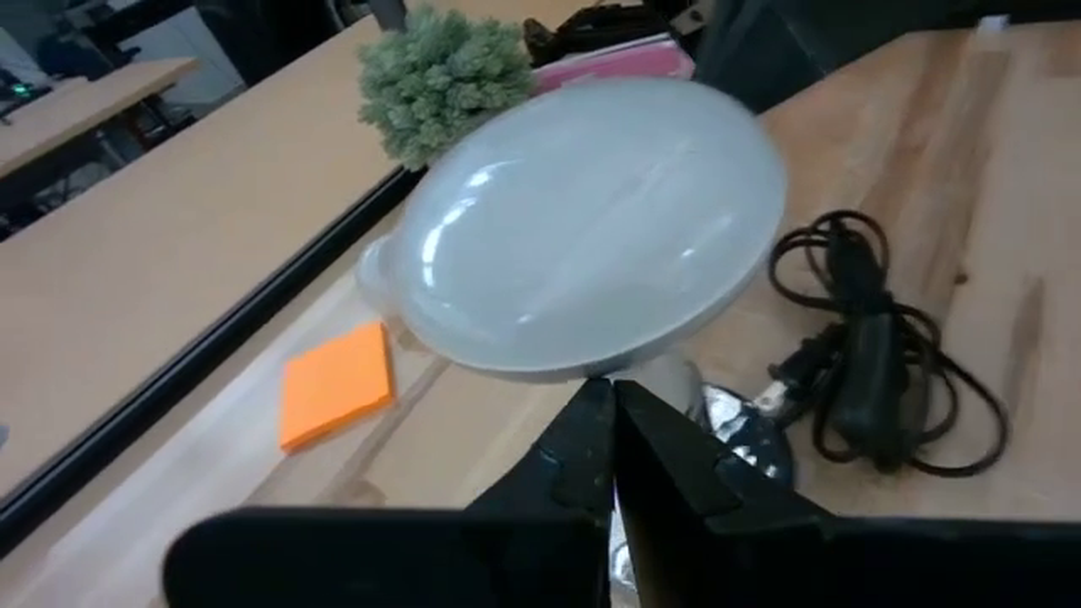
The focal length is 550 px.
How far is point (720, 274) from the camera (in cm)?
10.5
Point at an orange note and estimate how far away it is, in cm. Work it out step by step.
Position in the image: (340, 389)
Edges: (280, 410), (387, 360)
Size in the image = sqrt((387 - 280)**2 + (410 - 360)**2) = 118 px
True size ~ 7.6 cm
Distance from the camera = focal length * true size / size in the image = 550 * 7.6 / 118 = 35.4 cm
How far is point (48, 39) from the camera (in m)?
2.613
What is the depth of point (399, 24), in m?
0.989
